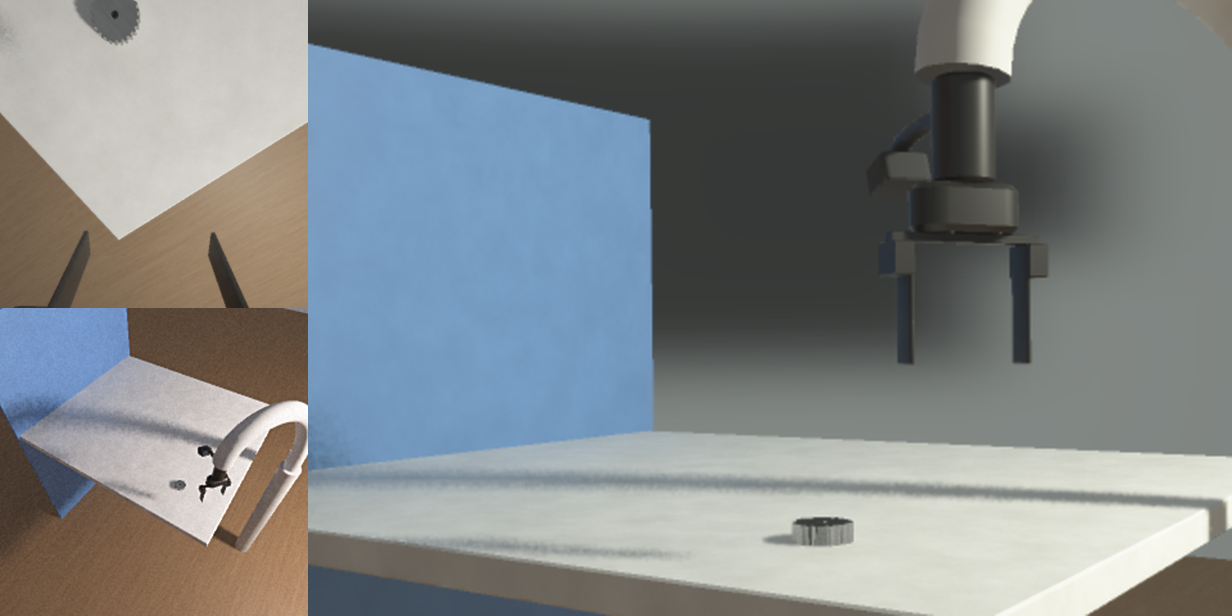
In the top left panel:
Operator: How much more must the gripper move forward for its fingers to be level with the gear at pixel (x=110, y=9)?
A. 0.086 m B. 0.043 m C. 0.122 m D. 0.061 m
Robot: C
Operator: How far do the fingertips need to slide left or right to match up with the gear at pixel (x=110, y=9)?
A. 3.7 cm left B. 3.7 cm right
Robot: A
